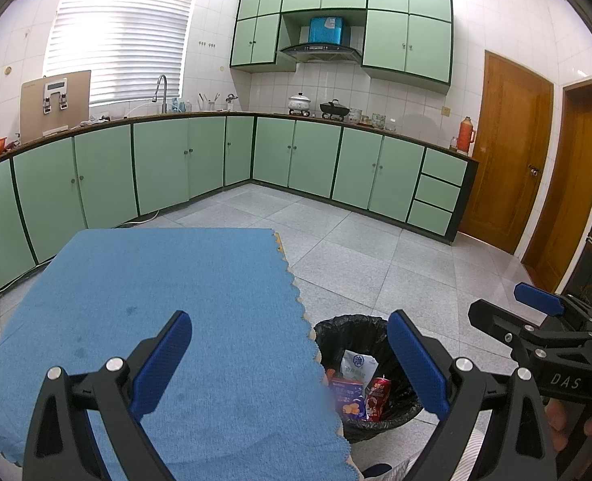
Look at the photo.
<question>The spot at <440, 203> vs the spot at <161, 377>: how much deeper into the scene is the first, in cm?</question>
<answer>roughly 173 centimetres</answer>
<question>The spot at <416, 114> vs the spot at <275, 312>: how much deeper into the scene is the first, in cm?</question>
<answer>roughly 171 centimetres</answer>
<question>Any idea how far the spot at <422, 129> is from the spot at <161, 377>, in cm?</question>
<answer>roughly 270 centimetres</answer>
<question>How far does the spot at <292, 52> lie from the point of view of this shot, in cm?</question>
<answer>roughly 200 centimetres</answer>
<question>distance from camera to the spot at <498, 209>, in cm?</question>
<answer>roughly 195 centimetres</answer>
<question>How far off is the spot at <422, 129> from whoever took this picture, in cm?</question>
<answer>roughly 211 centimetres</answer>
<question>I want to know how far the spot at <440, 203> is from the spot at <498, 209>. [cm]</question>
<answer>roughly 94 centimetres</answer>
